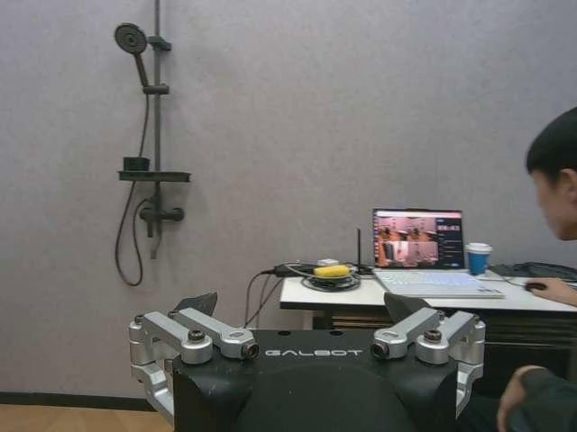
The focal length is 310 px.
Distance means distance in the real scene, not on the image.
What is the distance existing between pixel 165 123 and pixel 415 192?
3.364 feet

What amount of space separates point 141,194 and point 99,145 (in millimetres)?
265

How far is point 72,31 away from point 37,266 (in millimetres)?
977

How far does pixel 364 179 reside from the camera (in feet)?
4.015

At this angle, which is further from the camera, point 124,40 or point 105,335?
point 105,335

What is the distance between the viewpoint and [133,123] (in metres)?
1.238

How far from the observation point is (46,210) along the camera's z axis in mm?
1285

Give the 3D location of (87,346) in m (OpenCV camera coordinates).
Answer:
(-0.872, 0.618, 1.332)

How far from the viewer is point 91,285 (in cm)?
130.6

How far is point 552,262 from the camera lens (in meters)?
1.221

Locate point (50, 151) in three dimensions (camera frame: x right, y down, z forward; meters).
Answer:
(-0.977, -0.215, 1.262)

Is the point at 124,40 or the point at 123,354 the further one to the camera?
the point at 123,354

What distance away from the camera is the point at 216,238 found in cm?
126.5

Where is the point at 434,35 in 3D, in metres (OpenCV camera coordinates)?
(0.561, -0.649, 1.187)

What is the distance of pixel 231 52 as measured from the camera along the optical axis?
120.6 cm

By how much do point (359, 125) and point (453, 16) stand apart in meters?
0.548

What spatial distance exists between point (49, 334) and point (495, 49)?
217.8 centimetres

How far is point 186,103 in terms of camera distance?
122.8 cm

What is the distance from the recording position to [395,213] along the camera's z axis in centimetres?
108.9

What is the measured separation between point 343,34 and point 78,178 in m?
1.206
